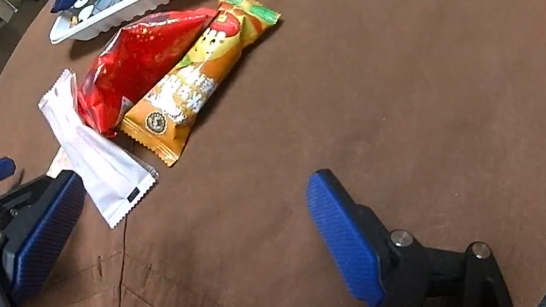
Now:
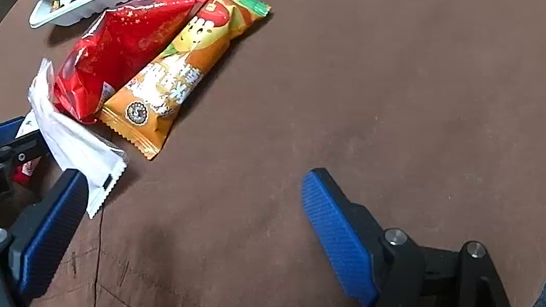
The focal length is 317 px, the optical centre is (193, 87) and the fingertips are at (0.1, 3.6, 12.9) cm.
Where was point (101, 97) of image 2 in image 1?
[121, 110]
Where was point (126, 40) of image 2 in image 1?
[142, 56]
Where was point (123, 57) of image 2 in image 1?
[140, 72]
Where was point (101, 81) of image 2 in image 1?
[119, 96]
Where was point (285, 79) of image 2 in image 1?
[296, 86]
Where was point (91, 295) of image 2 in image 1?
[116, 296]
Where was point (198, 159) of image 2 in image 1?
[214, 165]
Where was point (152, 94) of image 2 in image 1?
[169, 104]
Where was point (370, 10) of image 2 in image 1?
[377, 13]
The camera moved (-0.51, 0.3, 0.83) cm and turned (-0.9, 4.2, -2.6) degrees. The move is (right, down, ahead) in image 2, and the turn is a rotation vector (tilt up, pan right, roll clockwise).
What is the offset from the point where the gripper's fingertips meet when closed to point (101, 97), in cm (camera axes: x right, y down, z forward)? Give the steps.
In image 1: (121, 110)
Lens distortion: small
Corrected for the turn = (121, 110) rotated by (0.9, -4.2, 2.6) degrees = (95, 102)
Shift in x = 95 - 101 = -6 px, too small to triangulate
Estimated depth ≈ 18.4 cm
Right of the camera ≈ -5.5 cm
Down from the camera ≈ 0.6 cm
Offset = (right, down, depth) - fingertips = (-5.5, 0.6, 18.4) - (0.1, 3.6, 12.9) = (-5.6, -3.0, 5.5) cm
Between the fingers? no
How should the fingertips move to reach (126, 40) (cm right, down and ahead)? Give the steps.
In image 1: (142, 56)
Lens distortion: small
Corrected for the turn = (142, 56) rotated by (0.9, -4.2, 2.6) degrees = (119, 48)
Shift in y = 48 - 40 = 8 px, too small to triangulate
Estimated depth ≈ 19.2 cm
Right of the camera = (x - centre x) · depth / focal length = (126 - 193) · 19.2 / 317 = -4.1 cm
Down from the camera = (y - centre y) · depth / focal length = (40 - 87) · 19.2 / 317 = -2.8 cm
Offset = (right, down, depth) - fingertips = (-4.1, -2.8, 19.2) - (0.1, 3.6, 12.9) = (-4.2, -6.4, 6.3) cm
Between the fingers? no
